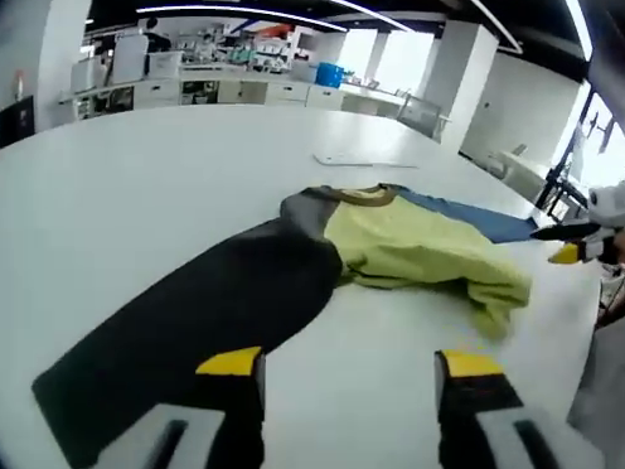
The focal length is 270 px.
Point (528,135) is how far from the camera?
a) 674 centimetres
b) 347 centimetres
c) 179 centimetres
b

Say how much deeper point (458,58) sits than point (379,170).
a) 279 centimetres
b) 1068 centimetres
c) 2089 centimetres
d) 546 centimetres
a

what is distance of point (362,104) to the camera
a) 182 centimetres
b) 518 centimetres
c) 307 centimetres
d) 874 centimetres
c

Camera-to-point (458,319) range?
a) 46 centimetres
b) 25 centimetres
b

